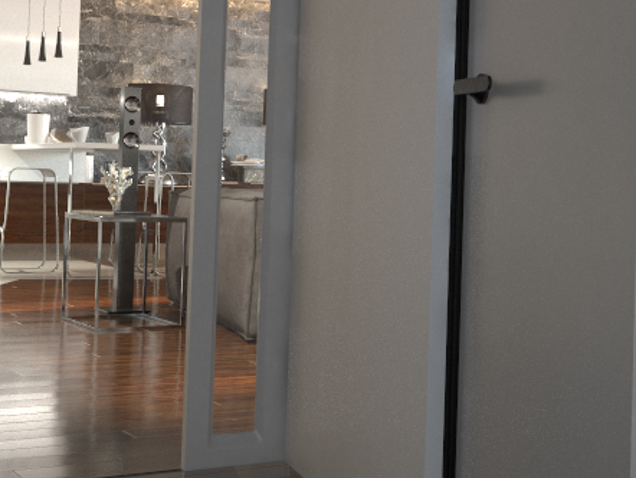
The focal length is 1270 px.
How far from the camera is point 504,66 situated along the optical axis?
233 cm

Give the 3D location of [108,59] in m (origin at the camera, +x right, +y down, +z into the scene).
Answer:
(-1.96, -1.71, 12.38)

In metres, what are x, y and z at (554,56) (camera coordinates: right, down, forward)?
(0.40, -0.31, 2.13)

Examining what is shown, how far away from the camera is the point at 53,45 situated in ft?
38.7

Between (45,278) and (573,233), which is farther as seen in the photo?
(45,278)

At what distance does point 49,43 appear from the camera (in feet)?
38.6

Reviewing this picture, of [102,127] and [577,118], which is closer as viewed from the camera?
[577,118]

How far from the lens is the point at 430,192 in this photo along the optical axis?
2537 mm

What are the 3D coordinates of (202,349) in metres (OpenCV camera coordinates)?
(-0.30, 0.29, 3.49)

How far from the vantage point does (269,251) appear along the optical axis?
356 cm

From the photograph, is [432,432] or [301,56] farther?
[301,56]

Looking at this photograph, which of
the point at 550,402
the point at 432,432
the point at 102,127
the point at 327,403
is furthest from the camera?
the point at 102,127

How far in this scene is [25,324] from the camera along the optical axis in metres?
6.78

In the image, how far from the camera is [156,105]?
1199 cm

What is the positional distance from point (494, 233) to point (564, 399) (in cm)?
40

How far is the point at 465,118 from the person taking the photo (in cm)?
250

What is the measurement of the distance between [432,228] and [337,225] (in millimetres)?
655

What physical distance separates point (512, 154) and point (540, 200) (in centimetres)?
14

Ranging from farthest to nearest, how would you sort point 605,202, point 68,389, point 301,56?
point 68,389 → point 301,56 → point 605,202

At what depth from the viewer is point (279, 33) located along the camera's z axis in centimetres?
354

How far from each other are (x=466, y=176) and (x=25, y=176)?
9342mm

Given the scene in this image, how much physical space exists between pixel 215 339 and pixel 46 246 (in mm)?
8304

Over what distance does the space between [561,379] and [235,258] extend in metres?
1.58
